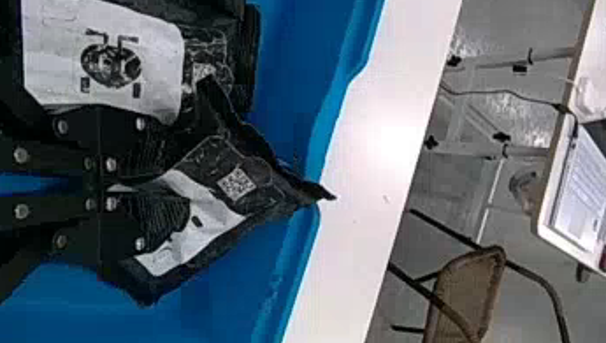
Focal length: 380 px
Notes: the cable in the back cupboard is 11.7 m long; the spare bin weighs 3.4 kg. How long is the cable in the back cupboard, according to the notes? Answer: 11.7 m
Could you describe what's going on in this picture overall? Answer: A dark gripper reaches in from the left over a blue container holding black packets with white labels. The container is next to a white surface, and beyond it there are a woven-backed chair and part of a table with a laptop on it.
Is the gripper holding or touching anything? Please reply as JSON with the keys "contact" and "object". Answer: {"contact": true, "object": "black packet with a white label and a QR-style code"}
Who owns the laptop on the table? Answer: I can't tell from the photo who owns the laptop.
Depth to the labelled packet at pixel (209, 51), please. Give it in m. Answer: About 0.207m from the camera.
